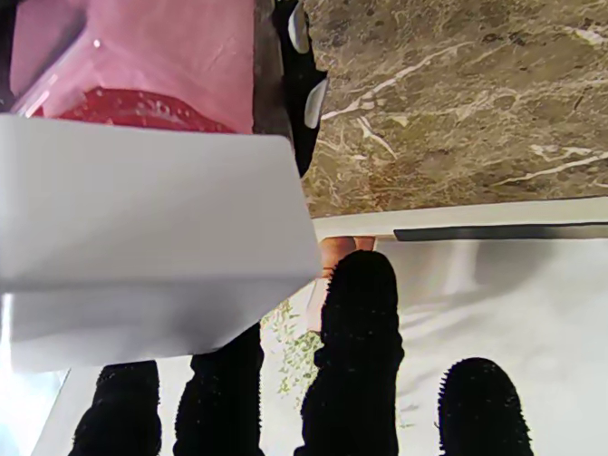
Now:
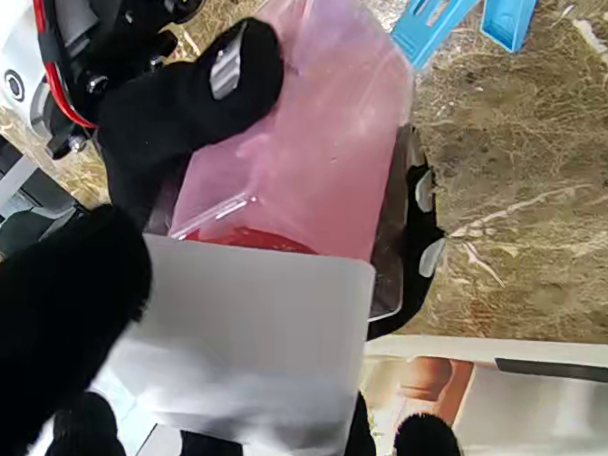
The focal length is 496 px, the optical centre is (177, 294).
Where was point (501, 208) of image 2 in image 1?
[390, 75]
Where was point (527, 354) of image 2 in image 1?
[421, 222]
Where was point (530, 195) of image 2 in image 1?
[416, 59]
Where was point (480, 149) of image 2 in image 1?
[366, 11]
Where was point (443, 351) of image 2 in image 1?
[347, 229]
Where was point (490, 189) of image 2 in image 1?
[379, 55]
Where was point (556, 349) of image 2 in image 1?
[446, 214]
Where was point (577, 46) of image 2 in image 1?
out of view
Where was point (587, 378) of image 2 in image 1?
[472, 237]
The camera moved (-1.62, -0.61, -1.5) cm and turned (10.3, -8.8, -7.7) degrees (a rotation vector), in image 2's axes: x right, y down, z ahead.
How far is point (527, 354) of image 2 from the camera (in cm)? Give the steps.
Same point in image 1: (421, 222)
Lens distortion: small
Without the rotation = (421, 222) rotated by (-10.3, 8.8, 7.7) degrees = (525, 351)
Disparity in y = 351 - 354 = -3 px, too small to triangulate
Depth by eye ≈ 58.7 cm
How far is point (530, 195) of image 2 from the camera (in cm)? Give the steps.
Same point in image 1: (416, 59)
Lens distortion: small
Without the rotation = (416, 59) rotated by (-10.3, 8.8, 7.7) degrees = (524, 183)
Disparity in y = 183 - 195 = -12 px
Pixels from centre = 183 - 294 = -111 px
Depth = (focal length · move down - pixels from centre · move ahead) / disparity = (496 · (-0.61) - (-111) · (-1.5)) / (-12) = (-302.56 - 166.5) / (-12) = -469.06 / (-12) = 39.1 cm
